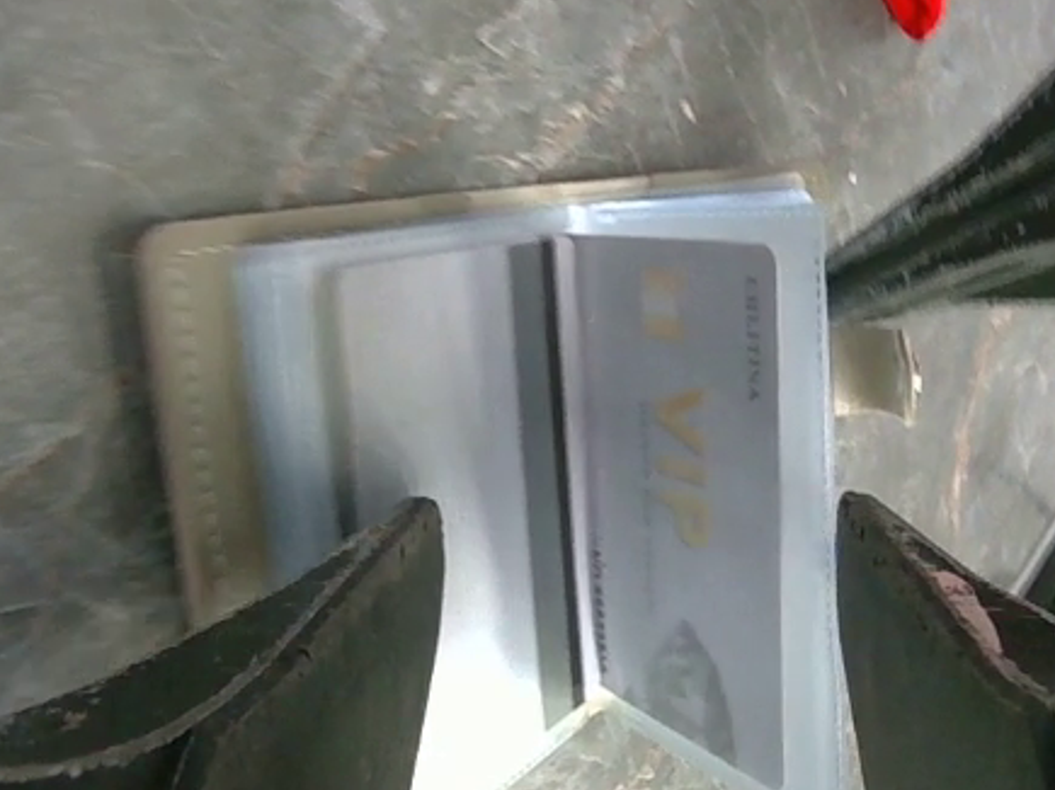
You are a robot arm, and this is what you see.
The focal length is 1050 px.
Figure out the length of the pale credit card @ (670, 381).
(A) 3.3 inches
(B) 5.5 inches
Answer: A
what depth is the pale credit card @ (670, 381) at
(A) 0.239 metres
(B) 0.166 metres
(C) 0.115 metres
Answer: B
